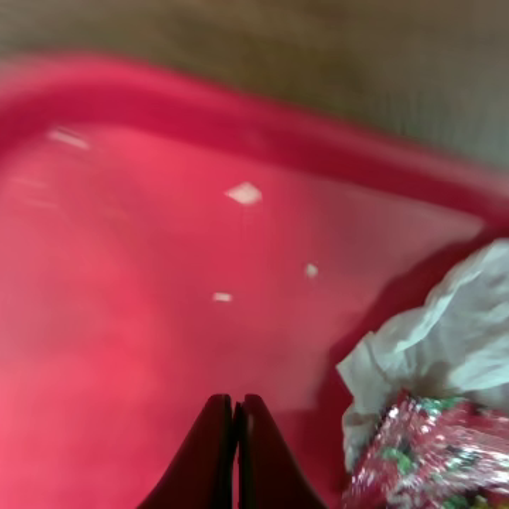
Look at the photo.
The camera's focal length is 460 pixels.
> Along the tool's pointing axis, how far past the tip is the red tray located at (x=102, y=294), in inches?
Roughly 1.3 in.
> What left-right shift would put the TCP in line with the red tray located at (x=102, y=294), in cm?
3.5 cm to the left.
